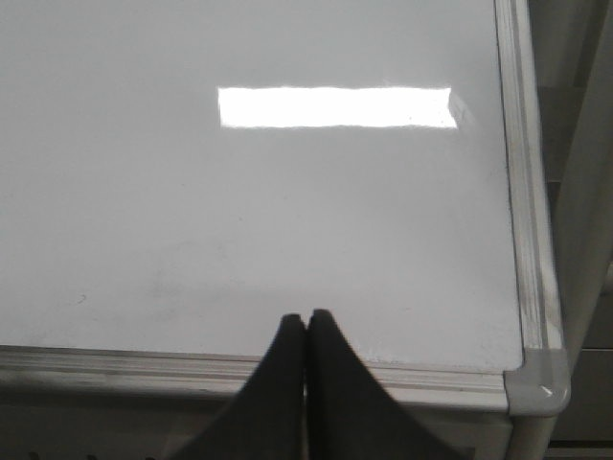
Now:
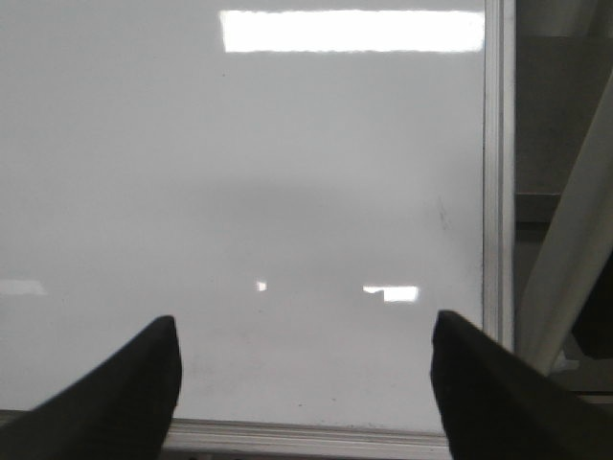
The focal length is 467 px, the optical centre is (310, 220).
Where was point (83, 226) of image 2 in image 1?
[36, 122]
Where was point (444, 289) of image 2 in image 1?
[464, 195]
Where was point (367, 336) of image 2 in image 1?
[372, 249]
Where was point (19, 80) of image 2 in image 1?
out of view
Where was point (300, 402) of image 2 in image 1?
hidden
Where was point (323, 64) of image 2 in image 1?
out of view
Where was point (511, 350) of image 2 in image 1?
[552, 261]
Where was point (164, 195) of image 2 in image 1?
[134, 91]
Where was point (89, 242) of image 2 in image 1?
[40, 140]
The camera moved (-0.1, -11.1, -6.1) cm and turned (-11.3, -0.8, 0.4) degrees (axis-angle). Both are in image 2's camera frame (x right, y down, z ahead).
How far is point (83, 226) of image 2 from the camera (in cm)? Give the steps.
In image 1: (36, 122)
Lens distortion: small
Without the rotation = (36, 122) rotated by (11.3, 0.8, -0.4) degrees = (27, 24)
Parallax in y = 24 - 226 = -202 px
Pixels from centre = 24 - 220 = -196 px
Depth = (focal length × move down - pixels from centre × move ahead) / parallax = (467 × (-11.1) - (-196) × (-6.1)) / (-202) = (-5183.7 - 1195.6) / (-202) = -6379.3 / (-202) = 31.6 cm
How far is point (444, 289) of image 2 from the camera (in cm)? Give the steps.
In image 1: (464, 195)
Lens distortion: small
Without the rotation = (464, 195) rotated by (11.3, 0.8, -0.4) degrees = (476, 99)
Parallax in y = 99 - 289 = -190 px
Pixels from centre = 99 - 220 = -121 px
Depth = (focal length × move down - pixels from centre × move ahead) / parallax = (467 × (-11.1) - (-121) × (-6.1)) / (-190) = (-5183.7 - 738.1) / (-190) = -5921.8 / (-190) = 31.2 cm
